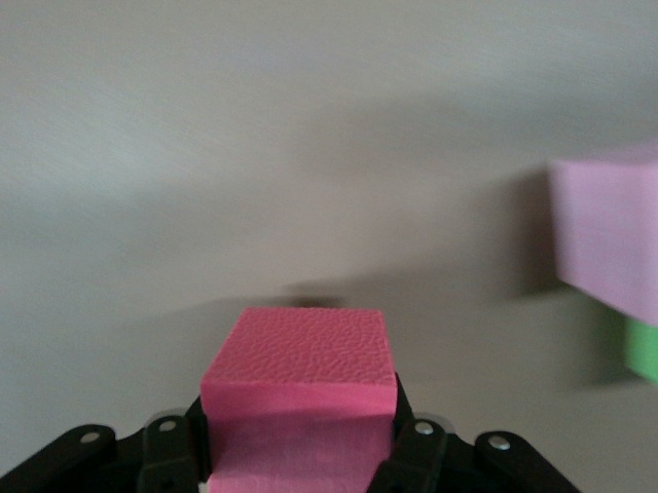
What distance separates the spot at 46,43 from the camera?
A: 6.7 inches
B: 4.2 inches
A
How far is the spot at 238,126 located from the spot at 293,62?
A: 0.9 inches
B: 1.5 inches
B
For the log: distance between the spot at 95,331 and the spot at 363,190?
A: 10.6 inches
B: 6.2 inches
C: 3.6 inches
B
what depth is the spot at 363,190 at
A: 5.1 inches
B: 7.5 inches
B
The spot at 184,471 vs the spot at 95,331: is the first one farther from the camera?
A: No
B: Yes
A
